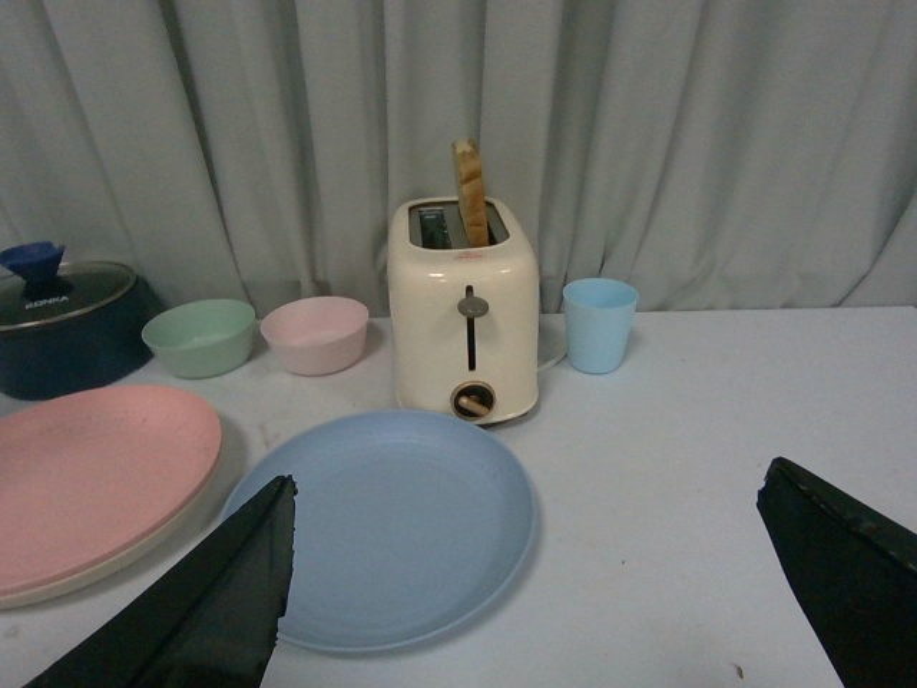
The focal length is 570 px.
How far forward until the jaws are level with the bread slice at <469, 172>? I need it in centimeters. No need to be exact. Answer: 44 cm in the pointing direction.
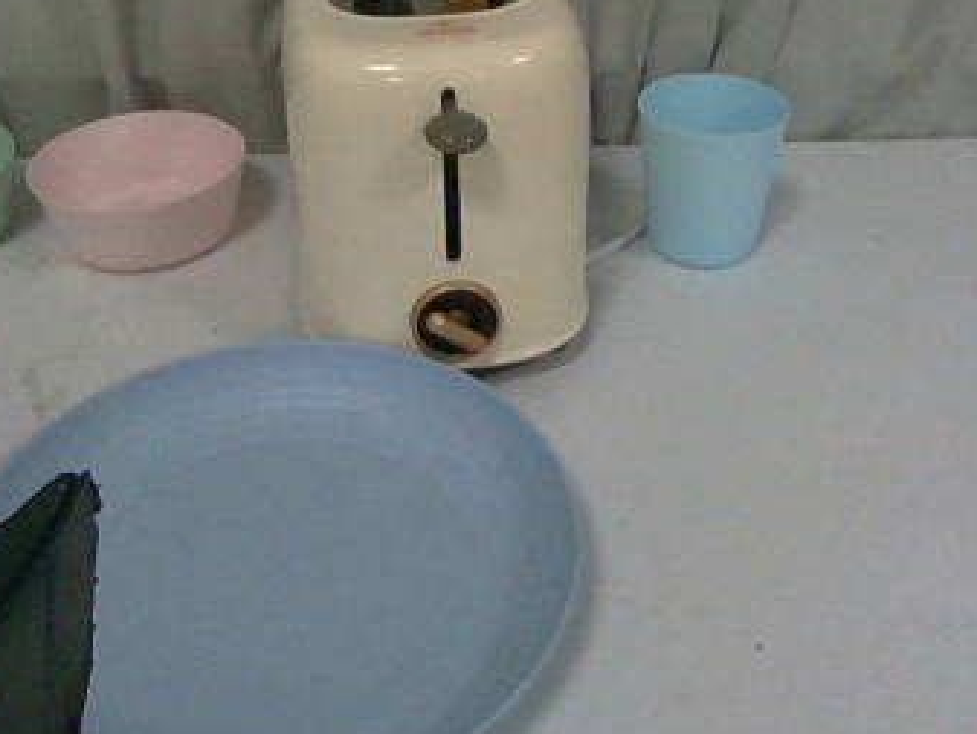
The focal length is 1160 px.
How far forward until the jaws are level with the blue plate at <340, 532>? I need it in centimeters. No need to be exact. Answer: 25 cm in the pointing direction.
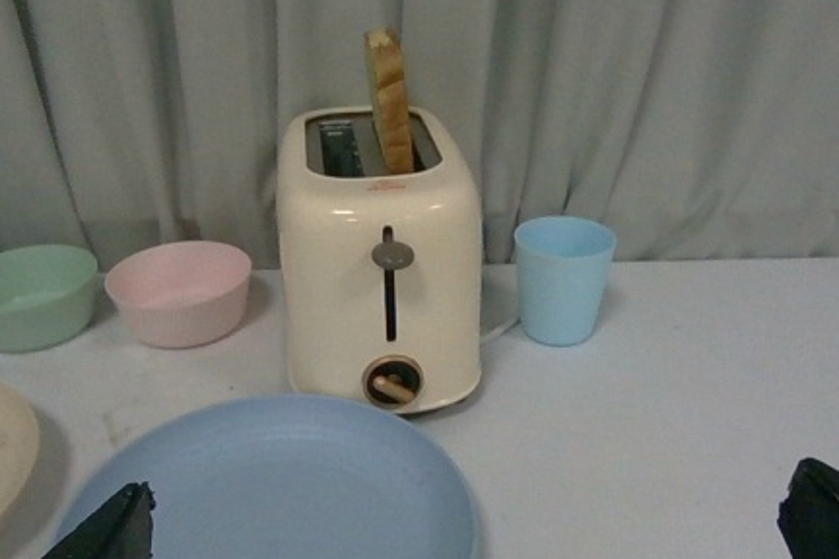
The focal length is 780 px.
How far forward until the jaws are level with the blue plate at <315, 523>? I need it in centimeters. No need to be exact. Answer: 25 cm in the pointing direction.
